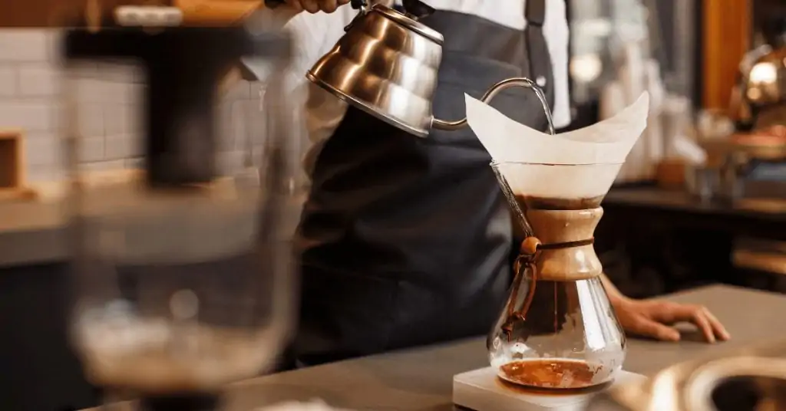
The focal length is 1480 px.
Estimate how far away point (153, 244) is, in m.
1.108
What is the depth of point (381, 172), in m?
1.880
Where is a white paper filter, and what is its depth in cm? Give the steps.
Position in the image: (559, 152)
Edges: (483, 146), (629, 152)
Size in the image = √((629 − 483)² + (152 − 146)²) = 146 px
Physical size ≈ 14.2 cm
Distance from the camera = focal length × physical size ÷ size in the image = 1480 × 14.2 ÷ 146 = 143.9 cm
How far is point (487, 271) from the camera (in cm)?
190.1
